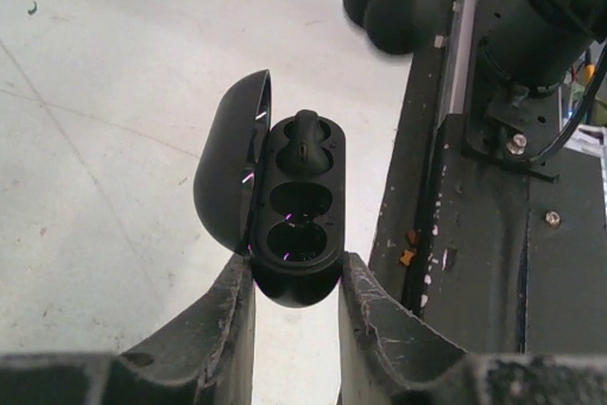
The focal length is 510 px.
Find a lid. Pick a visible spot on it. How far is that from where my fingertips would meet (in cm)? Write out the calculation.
Where the fingertips would meet: at (302, 261), depth ≈ 14.9 cm
Lid: at (232, 151), depth ≈ 12.7 cm
Ahead = object depth − fingertip depth = 12.7 − 14.9 = -2.2 cm
Right of the fingertips ≈ -1.7 cm
Down from the fingertips ≈ -3.0 cm
Total distance = √(ahead² + right² + down²) = √((-2.2)² + (-1.7)² + (-3.0)²) = 4.1 cm
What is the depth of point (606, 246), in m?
0.328
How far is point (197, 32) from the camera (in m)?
0.350
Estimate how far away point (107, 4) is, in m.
0.345
